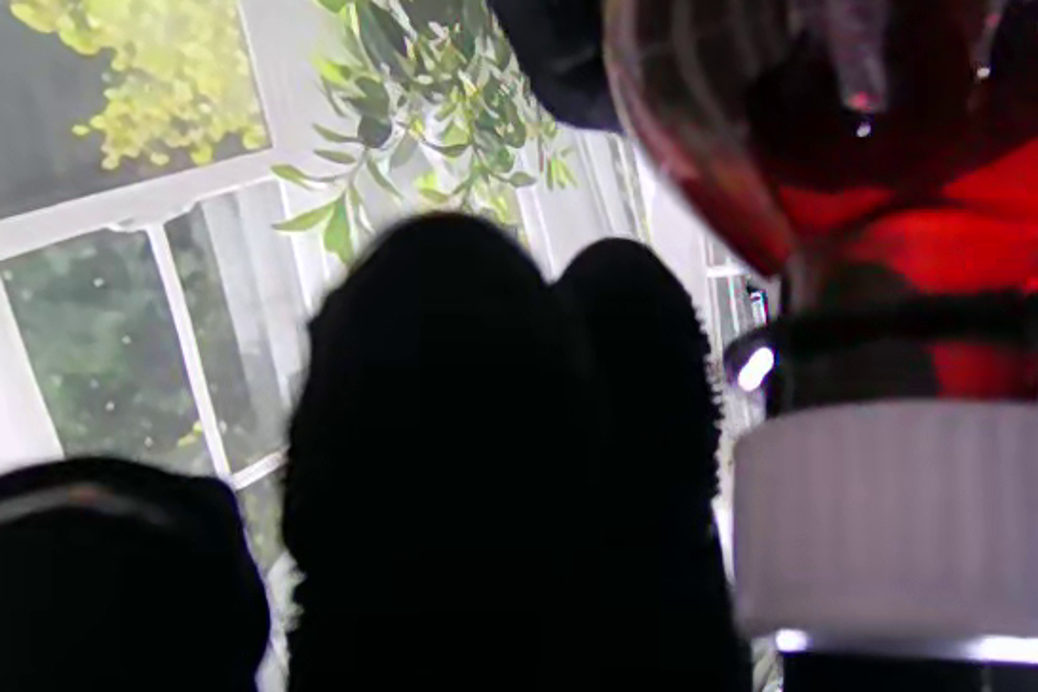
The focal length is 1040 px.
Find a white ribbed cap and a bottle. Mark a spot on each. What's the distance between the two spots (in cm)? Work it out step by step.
White ribbed cap: at (941, 519), depth ≈ 7.3 cm
Bottle: at (966, 19), depth ≈ 7.8 cm
Difference across the image ≈ 3.7 cm
Depth difference = 7.8 - 7.3 = 0.5 cm
Straight-line distance = √(difference across the image² + depth difference²) = √(3.7² + 0.5²) = 3.7 cm
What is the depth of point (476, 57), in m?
0.841
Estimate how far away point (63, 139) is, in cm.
51.5
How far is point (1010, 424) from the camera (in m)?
0.074
